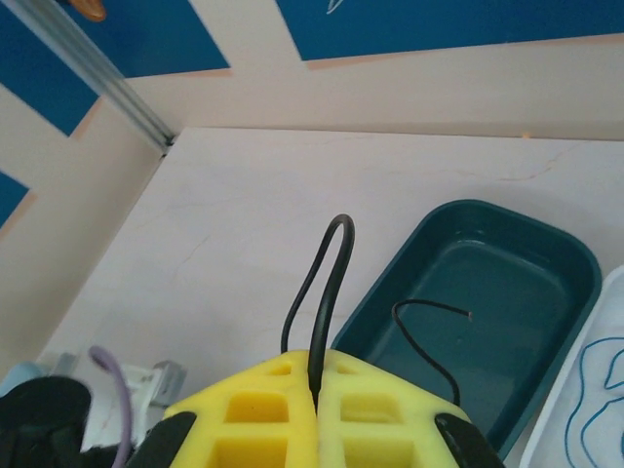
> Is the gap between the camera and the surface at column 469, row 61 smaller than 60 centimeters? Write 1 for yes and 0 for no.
1
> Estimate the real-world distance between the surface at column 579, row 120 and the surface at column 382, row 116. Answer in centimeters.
23.8 centimeters.
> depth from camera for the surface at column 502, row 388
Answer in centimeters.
35.1 centimeters.
